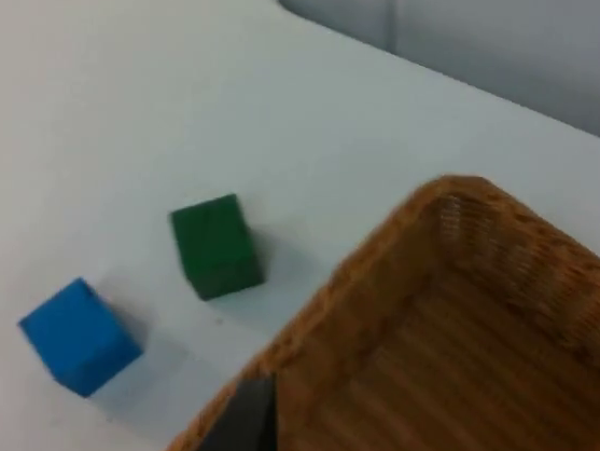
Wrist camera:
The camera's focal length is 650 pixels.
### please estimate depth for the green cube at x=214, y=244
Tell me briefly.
The green cube at x=214, y=244 sits 42.8 cm from the camera.

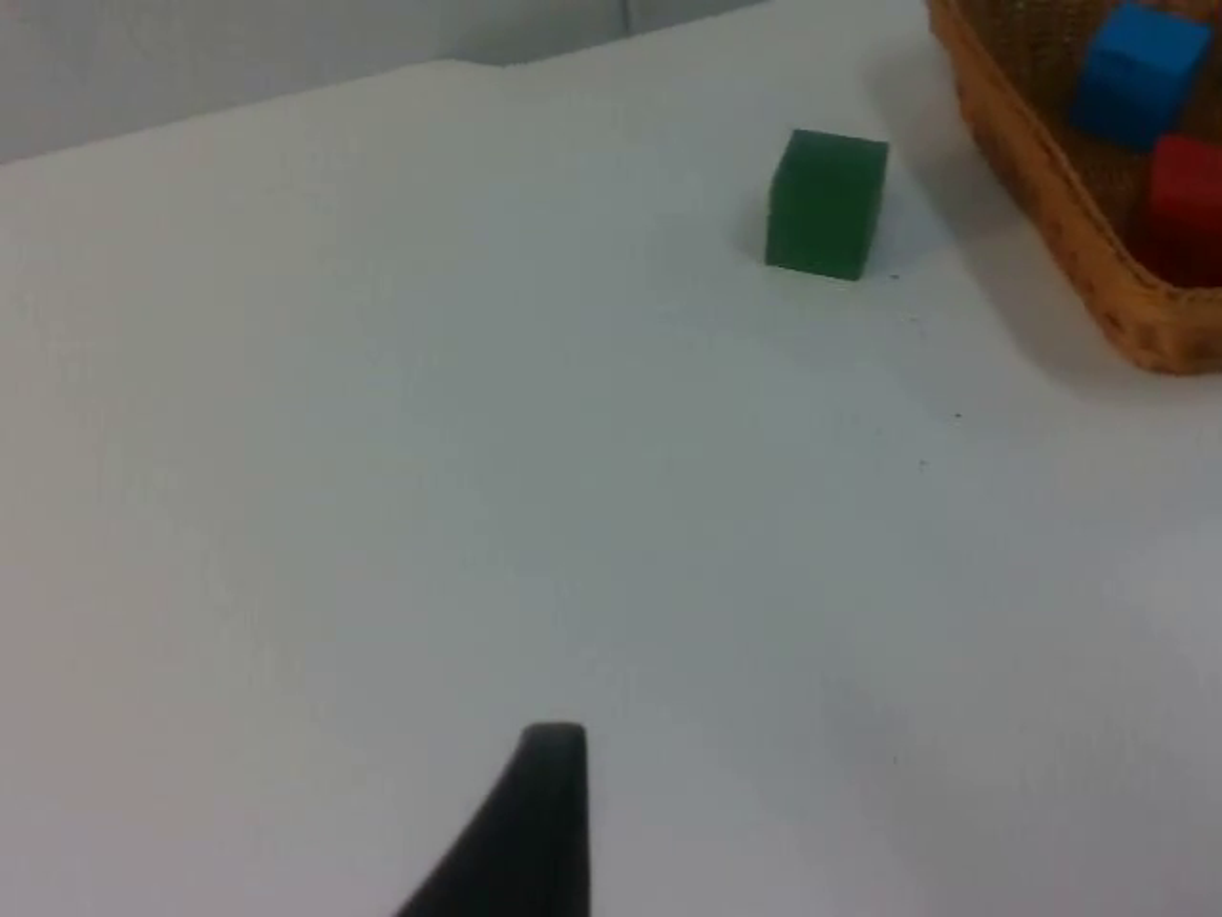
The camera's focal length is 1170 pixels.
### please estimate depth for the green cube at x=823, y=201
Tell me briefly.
The green cube at x=823, y=201 sits 56.3 cm from the camera.

